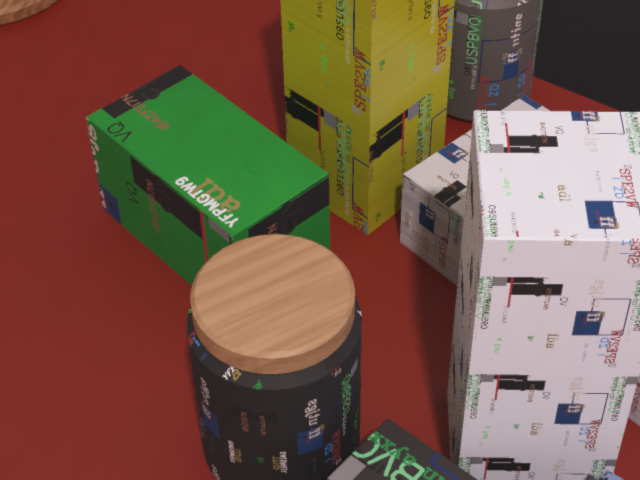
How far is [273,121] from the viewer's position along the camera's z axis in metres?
0.846

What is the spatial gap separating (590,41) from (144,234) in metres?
0.659

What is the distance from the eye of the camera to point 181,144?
2.365ft

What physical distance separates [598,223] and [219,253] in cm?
18.3

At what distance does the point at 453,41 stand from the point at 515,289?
31.1cm

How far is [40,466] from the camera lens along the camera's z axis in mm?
666

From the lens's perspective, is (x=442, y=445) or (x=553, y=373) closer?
(x=553, y=373)

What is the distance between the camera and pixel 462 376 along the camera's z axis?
594mm

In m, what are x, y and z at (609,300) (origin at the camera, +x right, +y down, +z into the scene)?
(0.115, 0.024, 0.523)

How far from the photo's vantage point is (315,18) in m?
0.693

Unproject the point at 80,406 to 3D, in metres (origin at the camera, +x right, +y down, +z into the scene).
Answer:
(-0.126, 0.088, 0.692)

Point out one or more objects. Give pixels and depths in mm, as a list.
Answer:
- box [201,173]: 705 mm

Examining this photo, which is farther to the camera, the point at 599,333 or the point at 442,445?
the point at 442,445

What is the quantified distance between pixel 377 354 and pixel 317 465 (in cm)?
10.4

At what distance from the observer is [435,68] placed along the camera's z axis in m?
0.734

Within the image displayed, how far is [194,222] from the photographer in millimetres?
700

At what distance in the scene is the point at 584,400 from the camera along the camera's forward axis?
57.2 centimetres

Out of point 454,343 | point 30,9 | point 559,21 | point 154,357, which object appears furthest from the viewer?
point 559,21
